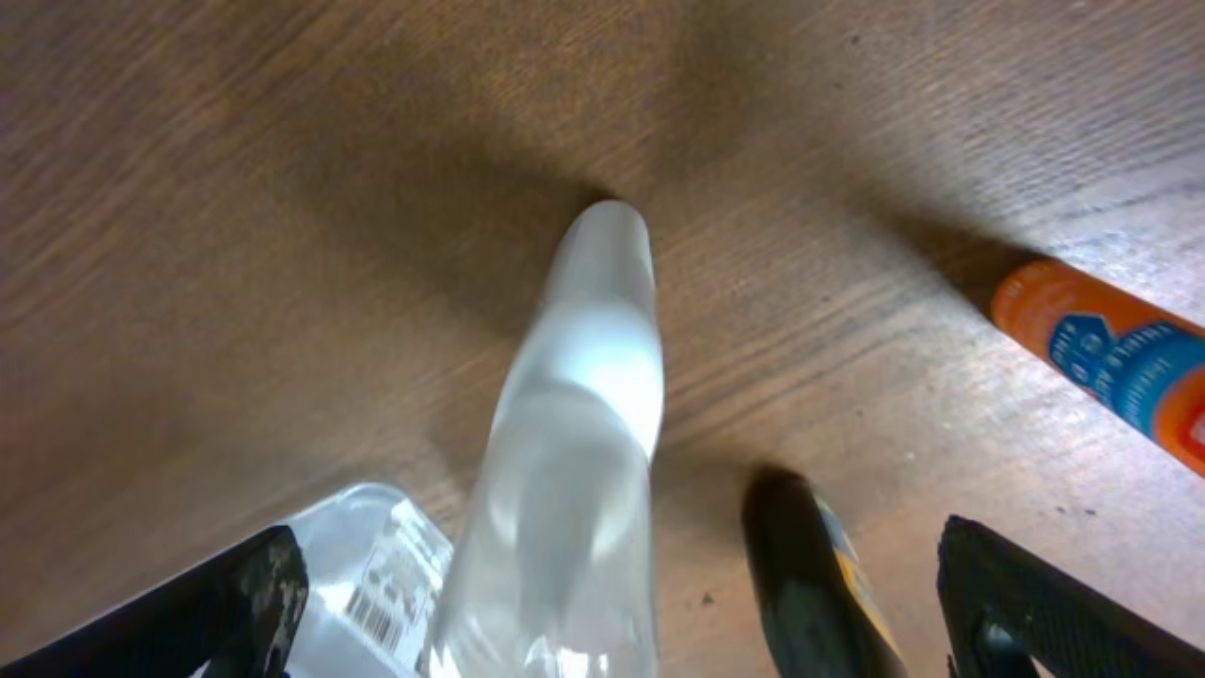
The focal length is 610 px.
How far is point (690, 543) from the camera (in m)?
0.248
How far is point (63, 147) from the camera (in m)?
0.196
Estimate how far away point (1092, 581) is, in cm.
24.6
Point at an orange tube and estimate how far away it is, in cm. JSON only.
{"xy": [1126, 349], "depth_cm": 14.8}
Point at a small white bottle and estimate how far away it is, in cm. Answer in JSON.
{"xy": [546, 613], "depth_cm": 8.4}
